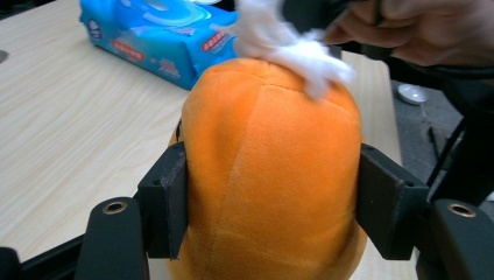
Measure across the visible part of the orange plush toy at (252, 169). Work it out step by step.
Actual size ≈ 5.5 cm
Endpoints: (188, 169), (357, 169)
Size in the image = 357 - 188 = 169 px
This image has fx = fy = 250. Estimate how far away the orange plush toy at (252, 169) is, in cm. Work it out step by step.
Distance from the camera = focal length × actual size / size in the image = 250 × 5.5 / 169 = 8.1 cm
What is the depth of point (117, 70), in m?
0.328
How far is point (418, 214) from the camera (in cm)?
6.9
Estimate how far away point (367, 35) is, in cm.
17.8
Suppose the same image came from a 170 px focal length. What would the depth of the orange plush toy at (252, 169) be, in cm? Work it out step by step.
Distance from the camera = focal length × actual size / size in the image = 170 × 5.5 / 169 = 5.5 cm
